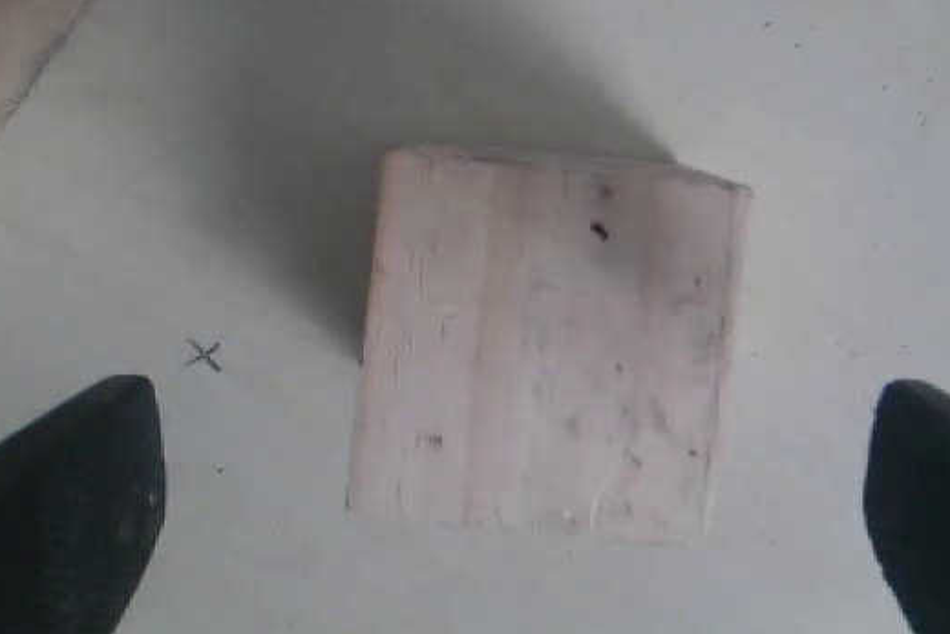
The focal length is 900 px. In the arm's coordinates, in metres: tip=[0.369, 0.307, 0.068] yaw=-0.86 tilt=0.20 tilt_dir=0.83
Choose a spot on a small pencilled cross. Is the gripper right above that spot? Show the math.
Small pencilled cross: at (203, 359)
Where the gripper would land: (512, 375)
Gap right in the image ≈ -0.073 m
Gap up in the image ≈ -0.024 m
Image right, in the arm's axes = (cos(yaw), sin(yaw)) = (cos(-0.86), sin(-0.86)) = (0.652, -0.758)
Image up, in the arm's axes = (-sin(yaw), cos(yaw)) = (0.758, 0.652)
Move = gap right × image right + gap up × image up = -0.073 × (0.652, -0.758) + (-0.024) × (0.758, 0.652) = (-0.066, 0.040) m
New position = tip + move = (0.369, 0.307) + (-0.066, 0.040) = (0.303, 0.347) m
Distance to move = √((-0.066)² + 0.040²) = 0.077 m
Lined up (within 0.02 m)? 0.077 ≥ 0.02, so no
